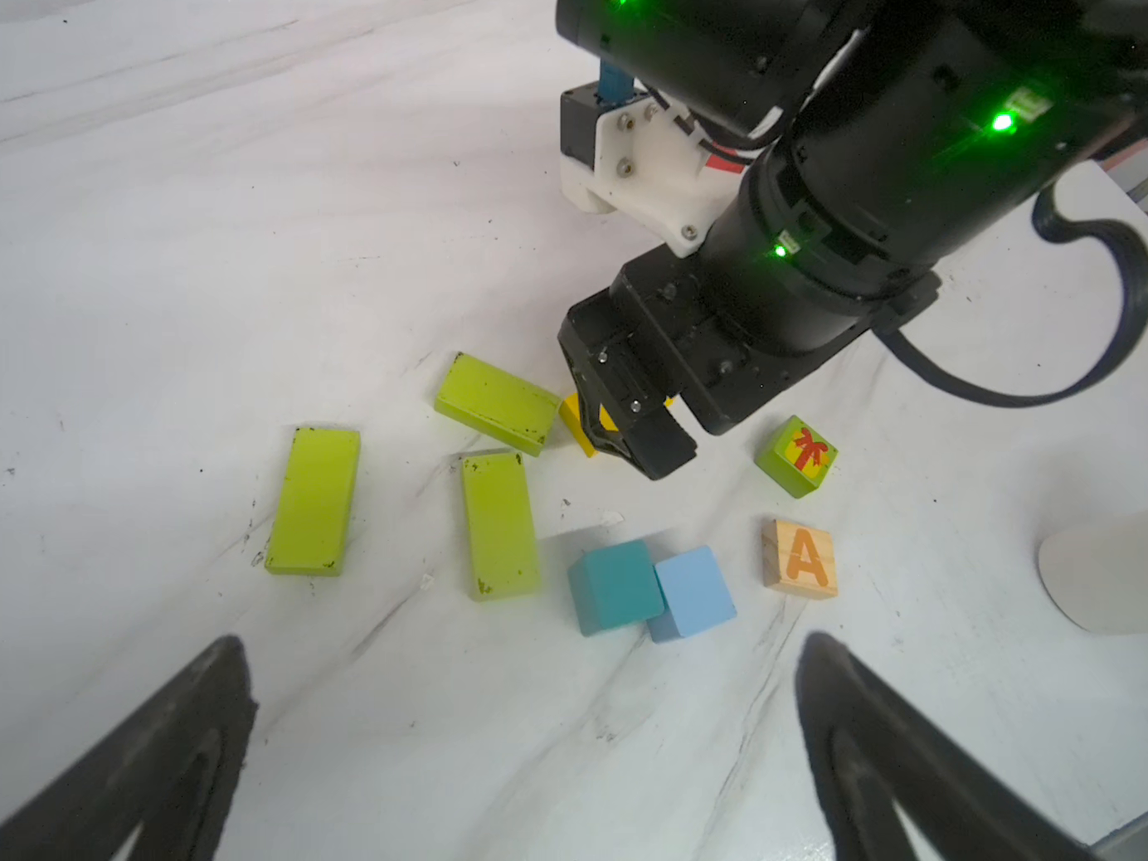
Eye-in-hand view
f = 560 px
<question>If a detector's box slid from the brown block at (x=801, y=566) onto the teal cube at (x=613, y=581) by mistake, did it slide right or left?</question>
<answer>Left.</answer>
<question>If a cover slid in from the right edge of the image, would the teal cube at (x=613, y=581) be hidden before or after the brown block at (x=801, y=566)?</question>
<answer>After.</answer>
